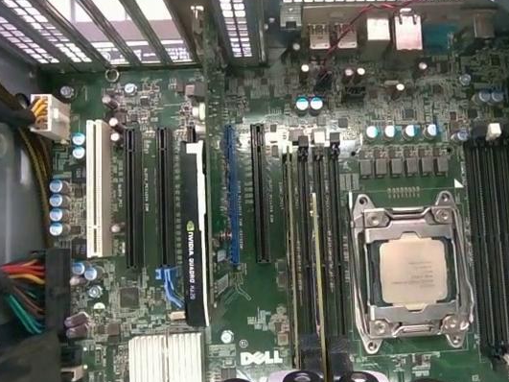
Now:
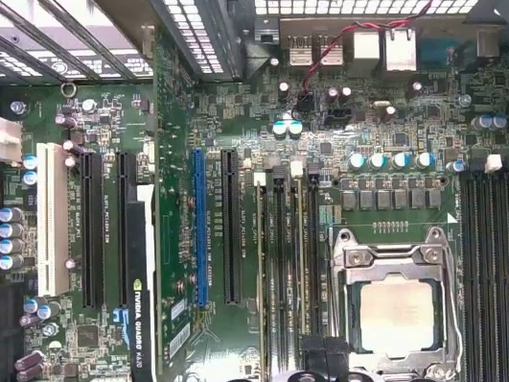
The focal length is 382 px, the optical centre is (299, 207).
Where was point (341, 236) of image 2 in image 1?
[360, 201]
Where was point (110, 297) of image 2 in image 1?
[151, 259]
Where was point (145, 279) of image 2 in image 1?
[197, 221]
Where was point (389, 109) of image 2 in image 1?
[399, 86]
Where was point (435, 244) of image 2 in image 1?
[445, 206]
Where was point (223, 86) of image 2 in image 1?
[250, 70]
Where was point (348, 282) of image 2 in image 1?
[367, 241]
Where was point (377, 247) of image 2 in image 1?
[392, 209]
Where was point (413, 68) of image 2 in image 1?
[420, 48]
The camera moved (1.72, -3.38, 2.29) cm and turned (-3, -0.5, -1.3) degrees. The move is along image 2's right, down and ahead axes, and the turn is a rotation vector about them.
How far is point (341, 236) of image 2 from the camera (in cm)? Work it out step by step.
In image 1: (360, 201)
Lens distortion: small
Without the rotation = (360, 201) rotated by (3, 0.5, 1.3) degrees = (364, 182)
Shift in y = 182 − 236 = -54 px
Pixels from centre = 182 − 207 = -25 px
Depth = (focal length × move down − pixels from centre × move ahead) ÷ shift = (382 × (-3.38) − (-25) × 2.29) ÷ (-54) = (-1291.16 − (-57.25)) ÷ (-54) = -1233.91 ÷ (-54) = 22.9 cm
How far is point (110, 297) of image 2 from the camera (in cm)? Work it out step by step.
In image 1: (151, 259)
Lens distortion: small
Without the rotation = (151, 259) rotated by (3, 0.5, 1.3) degrees = (155, 235)
Shift in y = 235 − 297 = -62 px
Pixels from centre = 235 − 207 = 28 px
Depth = (focal length × move down − pixels from centre × move ahead) ÷ shift = (382 × (-3.38) − 28 × 2.29) ÷ (-62) = (-1291.16 − 64.12) ÷ (-62) = -1355.28 ÷ (-62) = 21.9 cm
